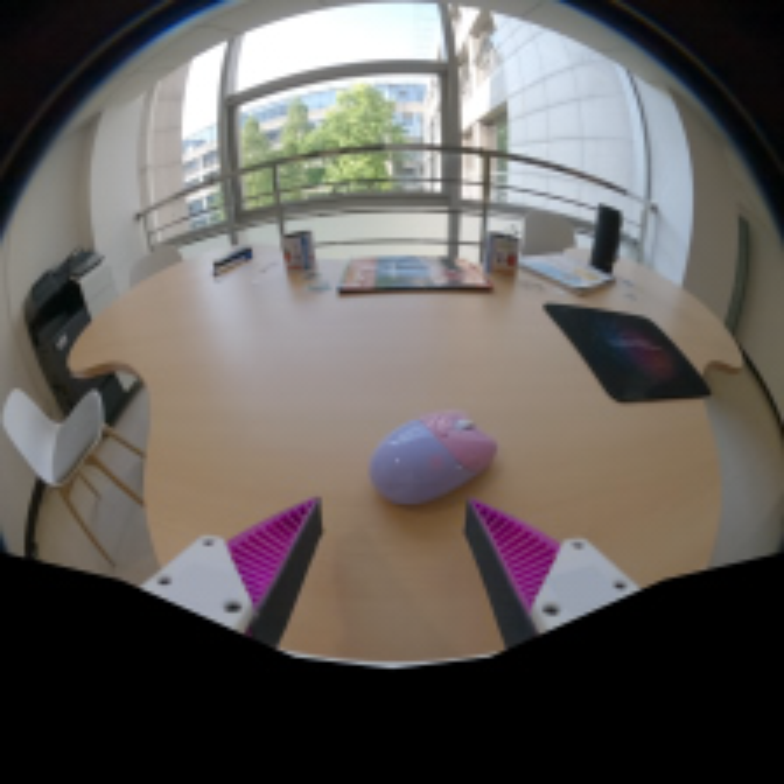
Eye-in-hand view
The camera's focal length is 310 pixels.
To grasp the mouse at [425, 460], the gripper must open about 0.060 m.
The straight-line distance between the mousepad at [631, 355] and the mouse at [425, 460] is 0.388 m.
